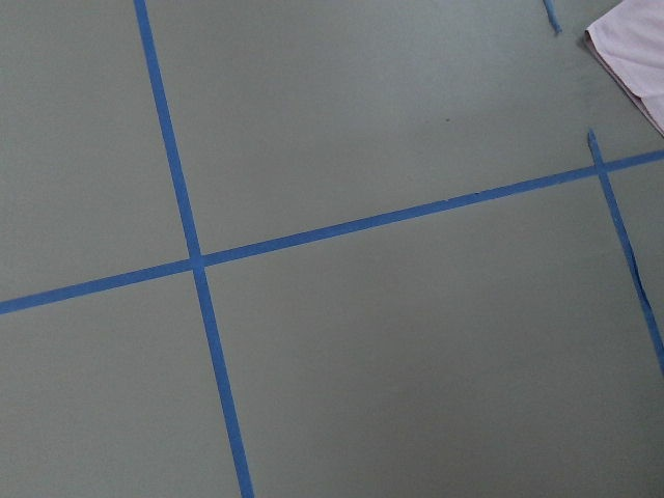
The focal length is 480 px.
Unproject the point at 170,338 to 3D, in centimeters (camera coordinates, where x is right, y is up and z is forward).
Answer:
(-13.6, -7.3, 40.5)

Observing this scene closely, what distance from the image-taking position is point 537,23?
1.629ft

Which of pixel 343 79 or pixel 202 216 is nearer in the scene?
pixel 202 216

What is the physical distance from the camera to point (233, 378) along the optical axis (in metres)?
0.407

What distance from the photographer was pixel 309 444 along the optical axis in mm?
408

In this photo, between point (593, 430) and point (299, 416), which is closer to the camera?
point (299, 416)

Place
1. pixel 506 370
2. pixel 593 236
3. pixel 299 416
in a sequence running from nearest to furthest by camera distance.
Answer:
pixel 299 416
pixel 506 370
pixel 593 236

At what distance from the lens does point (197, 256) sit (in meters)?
0.417

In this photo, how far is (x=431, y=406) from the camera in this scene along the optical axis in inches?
16.78

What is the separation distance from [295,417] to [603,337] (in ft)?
0.978

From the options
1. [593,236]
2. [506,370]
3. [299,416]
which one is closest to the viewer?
[299,416]

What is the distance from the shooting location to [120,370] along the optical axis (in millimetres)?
396

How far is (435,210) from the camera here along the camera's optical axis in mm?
453

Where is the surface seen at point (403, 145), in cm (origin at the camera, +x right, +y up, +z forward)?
(6.7, 10.1, 45.7)

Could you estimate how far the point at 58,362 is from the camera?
390 millimetres

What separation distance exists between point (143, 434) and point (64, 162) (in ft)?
0.782

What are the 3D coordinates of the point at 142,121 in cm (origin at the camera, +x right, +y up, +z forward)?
(-16.8, 11.5, 42.7)

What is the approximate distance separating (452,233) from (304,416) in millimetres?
212

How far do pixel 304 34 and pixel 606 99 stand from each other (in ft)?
1.031

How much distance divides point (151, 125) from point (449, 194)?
0.913 ft

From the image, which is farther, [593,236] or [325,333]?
[593,236]

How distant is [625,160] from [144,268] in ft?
1.556

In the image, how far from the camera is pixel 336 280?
1.412 feet
